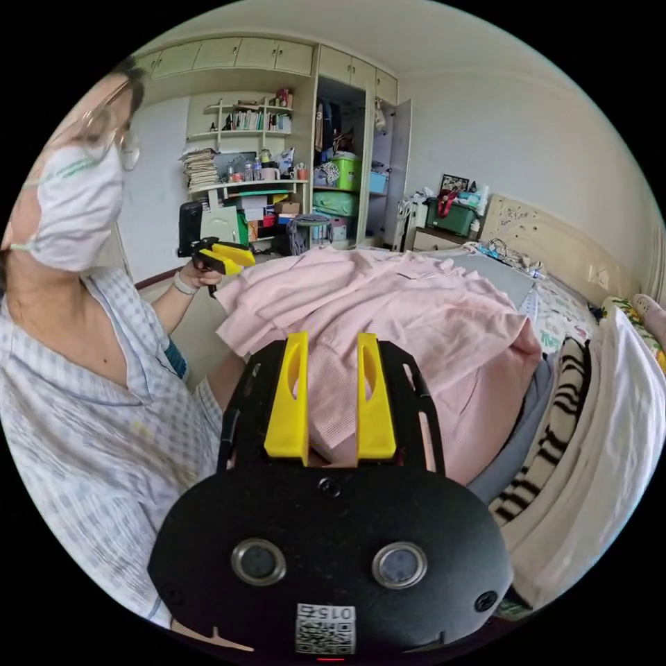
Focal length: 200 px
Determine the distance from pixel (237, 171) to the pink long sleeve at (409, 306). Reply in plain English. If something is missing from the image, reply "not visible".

Straight-line distance, pixel (237, 171) to the pink long sleeve at (409, 306): 195.9 centimetres.

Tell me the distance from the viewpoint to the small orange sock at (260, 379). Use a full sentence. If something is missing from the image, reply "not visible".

not visible

